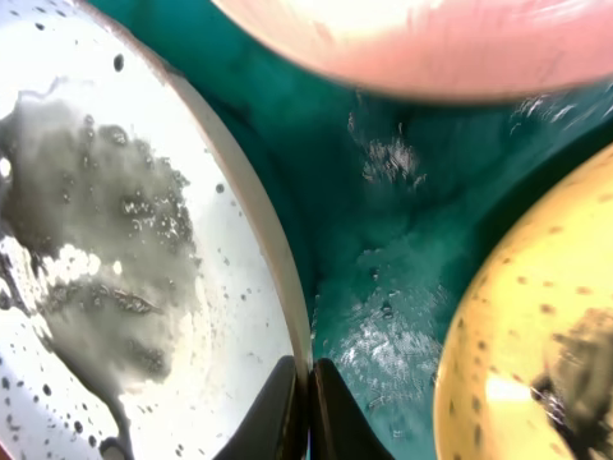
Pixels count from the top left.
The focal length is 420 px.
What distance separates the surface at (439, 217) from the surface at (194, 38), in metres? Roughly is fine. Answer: My estimate is 0.09 m.
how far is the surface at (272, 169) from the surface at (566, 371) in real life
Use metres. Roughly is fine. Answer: Close to 0.10 m.
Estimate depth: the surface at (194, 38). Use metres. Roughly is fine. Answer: Depth: 0.13 m.
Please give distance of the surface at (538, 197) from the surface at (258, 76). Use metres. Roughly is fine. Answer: Roughly 0.09 m in a straight line.
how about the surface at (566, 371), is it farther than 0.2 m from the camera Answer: No
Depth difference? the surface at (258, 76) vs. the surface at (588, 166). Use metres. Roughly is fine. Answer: The surface at (258, 76) is farther by 0.03 m.
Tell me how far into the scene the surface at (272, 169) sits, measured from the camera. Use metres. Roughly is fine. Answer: Depth: 0.13 m.
